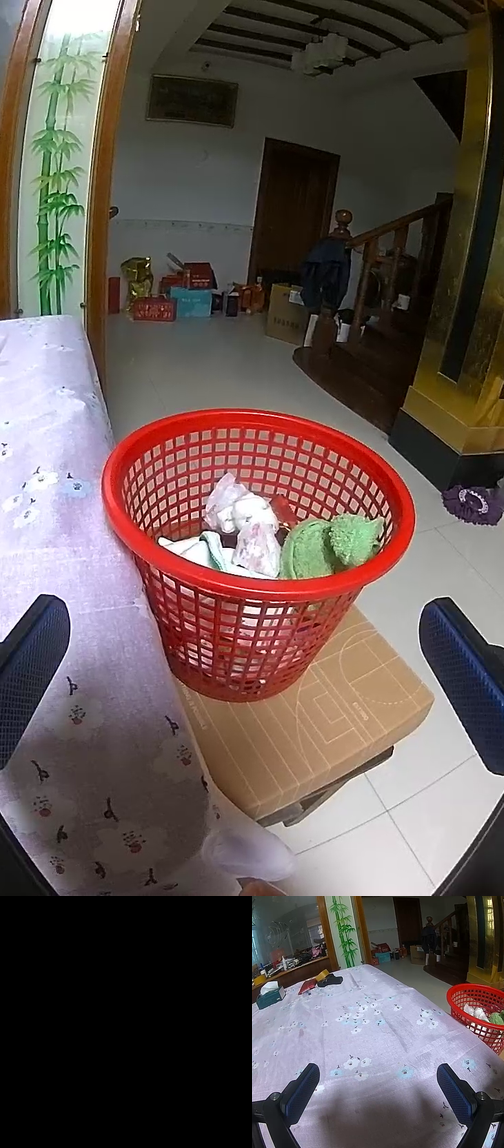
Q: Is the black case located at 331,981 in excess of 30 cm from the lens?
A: Yes
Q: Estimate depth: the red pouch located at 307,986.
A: Around 60 cm.
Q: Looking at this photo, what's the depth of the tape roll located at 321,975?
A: The depth is 63 cm.
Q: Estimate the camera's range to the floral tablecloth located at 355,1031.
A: Looks like 29 cm.
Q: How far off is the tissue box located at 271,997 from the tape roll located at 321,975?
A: The distance is about 27 cm.
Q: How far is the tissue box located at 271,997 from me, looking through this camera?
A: Its depth is about 54 cm.
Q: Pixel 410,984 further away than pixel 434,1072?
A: Yes
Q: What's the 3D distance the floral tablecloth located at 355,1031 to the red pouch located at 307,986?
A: Somewhere around 45 cm.
